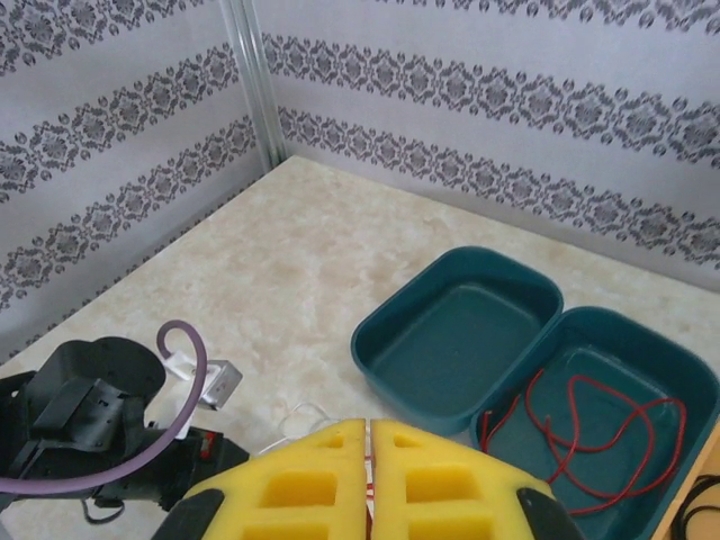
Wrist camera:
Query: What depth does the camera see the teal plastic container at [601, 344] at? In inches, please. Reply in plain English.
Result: It's 20.5 in away.
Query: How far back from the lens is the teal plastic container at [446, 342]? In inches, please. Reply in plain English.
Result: I'd estimate 22.1 in.
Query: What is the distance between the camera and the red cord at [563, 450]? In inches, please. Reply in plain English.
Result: Roughly 17.9 in.
